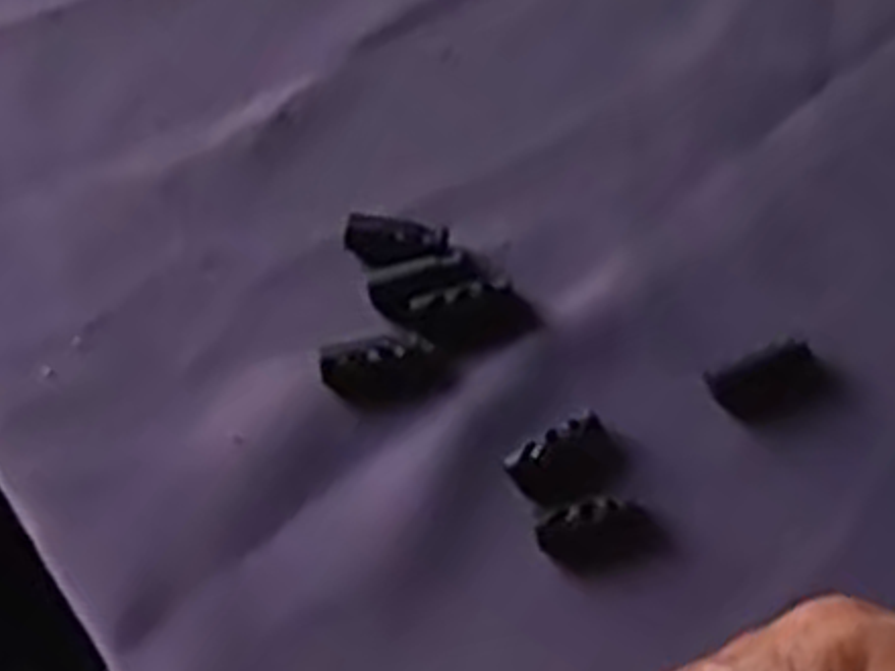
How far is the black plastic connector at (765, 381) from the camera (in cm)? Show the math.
Edge pixels: (718, 405), (819, 359)
Actual size ~ 2.6 cm
Apparent size = sqrt((819 - 718)**2 + (405 - 359)**2) = 111 px
Focal length ~ 1580 px
Depth = focal length * actual size / apparent size = 1580 * 2.6 / 111 = 37.0 cm
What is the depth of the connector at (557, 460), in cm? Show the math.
Edge pixels: (518, 490), (616, 438)
Actual size ~ 2.6 cm
Apparent size = sqrt((616 - 518)**2 + (490 - 438)**2) = 111 px
Depth = focal length * actual size / apparent size = 1580 * 2.6 / 111 = 37.0 cm
